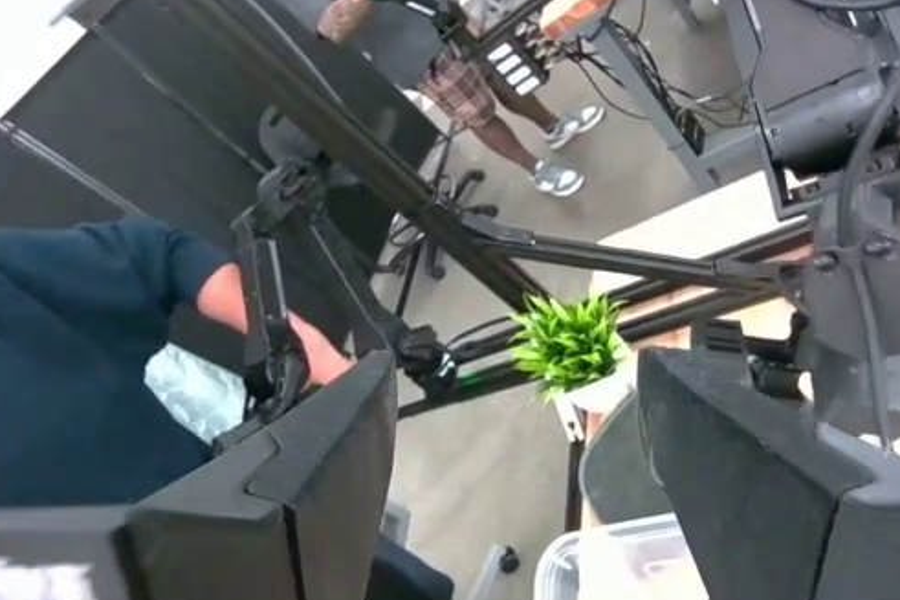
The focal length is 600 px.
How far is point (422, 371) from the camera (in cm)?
85.8
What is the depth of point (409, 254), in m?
3.373
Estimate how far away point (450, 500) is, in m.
2.010
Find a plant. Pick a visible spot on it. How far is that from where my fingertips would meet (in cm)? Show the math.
Where the fingertips would meet: at (530, 382), depth ≈ 10.9 cm
Plant: at (569, 340), depth ≈ 60.1 cm
Ahead = object depth - fingertip depth = 60.1 - 10.9 = 49.2 cm
Right of the fingertips ≈ 8.6 cm
Down from the fingertips ≈ 4.2 cm
Total distance = √(ahead² + right² + down²) = √(49.2² + 8.6² + 4.2²) = 50.1 cm
